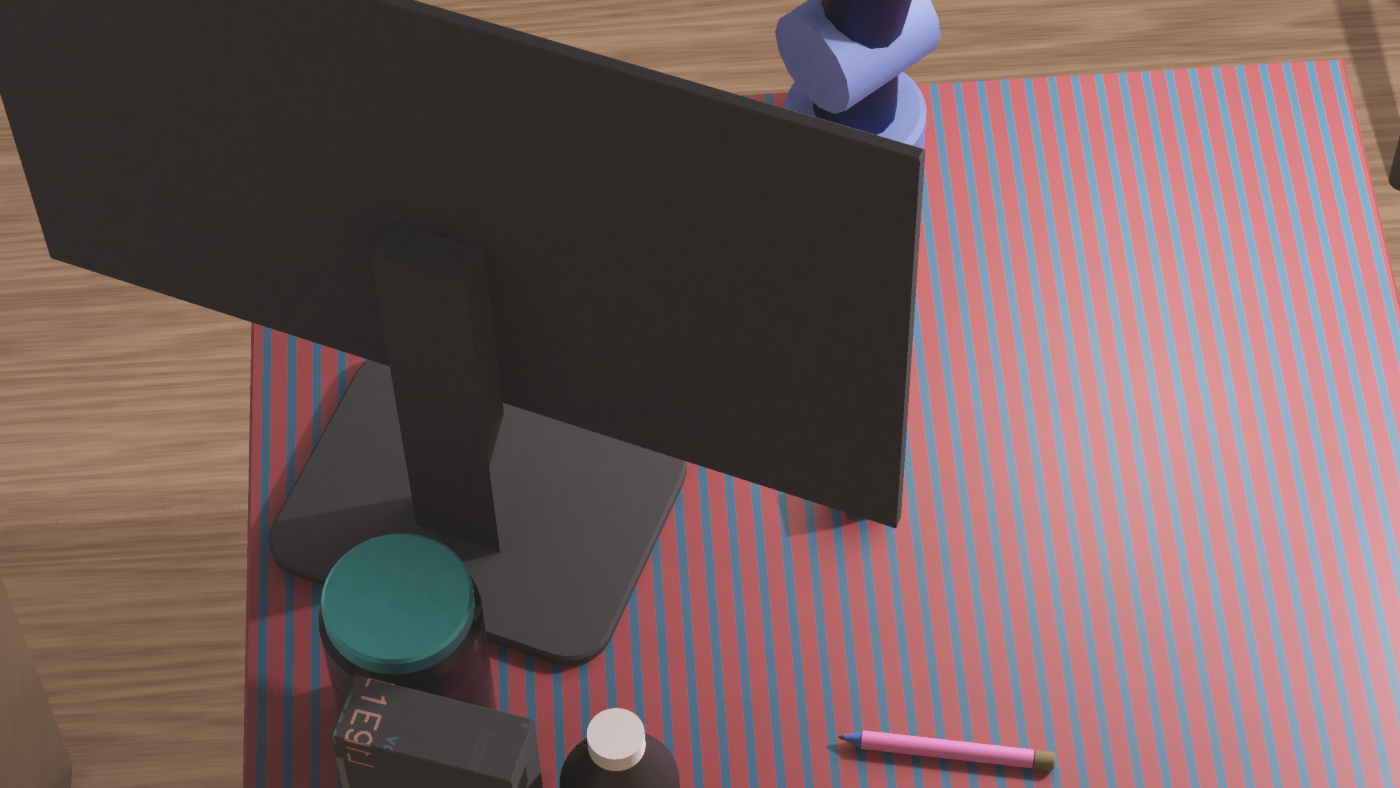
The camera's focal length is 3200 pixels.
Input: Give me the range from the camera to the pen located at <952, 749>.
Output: Around 183 centimetres.
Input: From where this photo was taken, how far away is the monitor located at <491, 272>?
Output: Around 172 centimetres.
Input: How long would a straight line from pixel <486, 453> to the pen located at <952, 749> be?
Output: Around 32 centimetres.
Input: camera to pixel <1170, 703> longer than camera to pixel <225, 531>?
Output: No.
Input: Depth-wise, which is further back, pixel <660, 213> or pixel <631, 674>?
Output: Pixel <631, 674>.
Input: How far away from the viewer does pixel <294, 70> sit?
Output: Around 164 centimetres.
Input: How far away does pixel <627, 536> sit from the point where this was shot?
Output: Around 192 centimetres.
